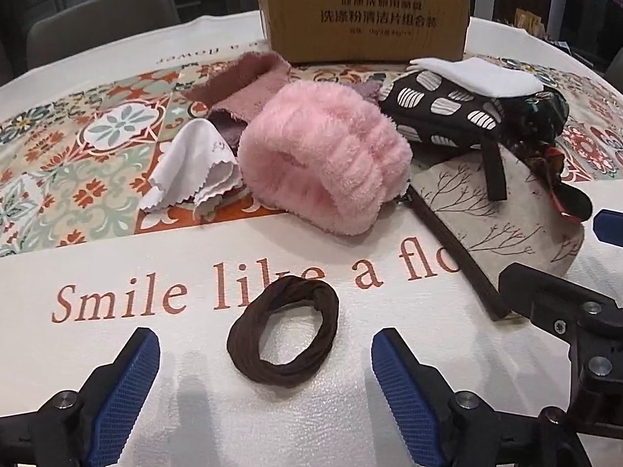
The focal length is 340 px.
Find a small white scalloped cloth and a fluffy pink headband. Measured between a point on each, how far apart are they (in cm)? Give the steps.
Small white scalloped cloth: pixel (192, 168), depth ≈ 19.2 cm
Fluffy pink headband: pixel (323, 159), depth ≈ 13.6 cm
Gap in the image plane ≈ 6.7 cm
Depth gap = 19.2 − 13.6 = 5.6 cm
Total distance = √(gap in the image plane² + depth gap²) = √(6.7² + 5.6²) = 8.7 cm
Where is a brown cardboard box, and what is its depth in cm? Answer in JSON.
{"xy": [363, 6], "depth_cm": 27.0}
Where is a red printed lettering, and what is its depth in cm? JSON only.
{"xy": [137, 296], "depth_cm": 16.0}
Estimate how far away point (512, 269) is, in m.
0.103
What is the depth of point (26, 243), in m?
0.195
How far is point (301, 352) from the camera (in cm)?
12.6
